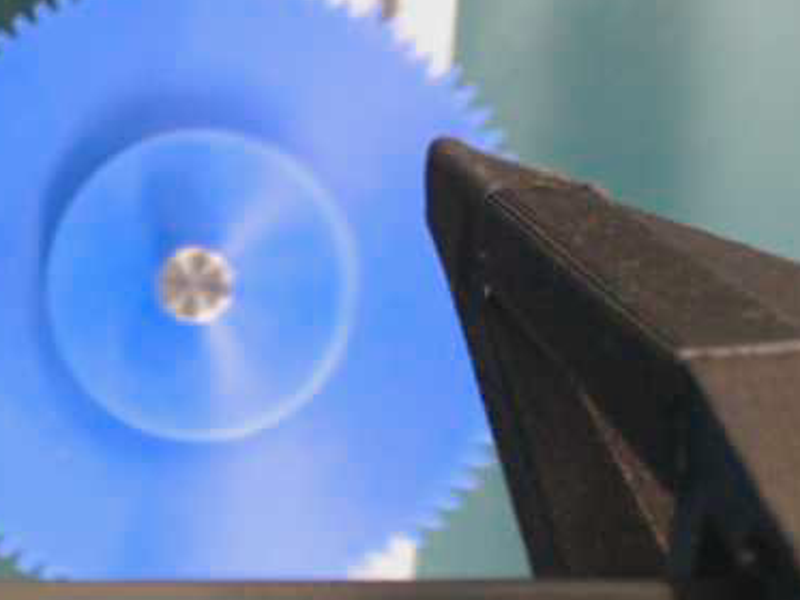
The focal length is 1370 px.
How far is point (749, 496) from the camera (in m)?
0.089
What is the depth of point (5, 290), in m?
0.223
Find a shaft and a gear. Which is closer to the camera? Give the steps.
Shaft: pixel (196, 283), depth ≈ 20.1 cm
Gear: pixel (267, 466), depth ≈ 22.3 cm
Depths: 20.1 < 22.3
Closer: shaft
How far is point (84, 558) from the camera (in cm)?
22.6
